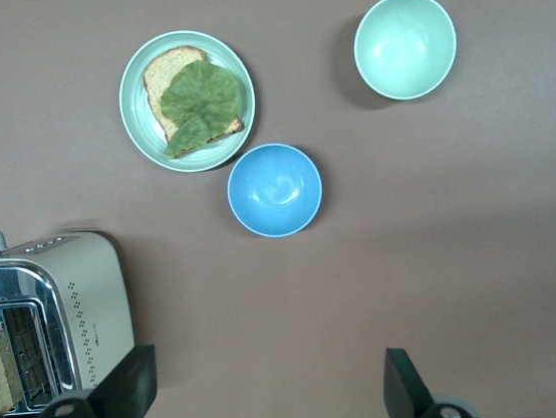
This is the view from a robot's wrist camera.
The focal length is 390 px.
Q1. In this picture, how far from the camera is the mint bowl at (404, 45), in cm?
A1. 55.5 cm

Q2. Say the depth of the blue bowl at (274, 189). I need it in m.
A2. 0.602 m

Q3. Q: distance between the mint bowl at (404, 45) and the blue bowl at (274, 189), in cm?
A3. 28.0 cm

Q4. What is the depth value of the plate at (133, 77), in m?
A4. 0.585 m

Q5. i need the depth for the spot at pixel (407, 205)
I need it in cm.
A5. 60.1 cm

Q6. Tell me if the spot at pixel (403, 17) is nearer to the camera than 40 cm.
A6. no

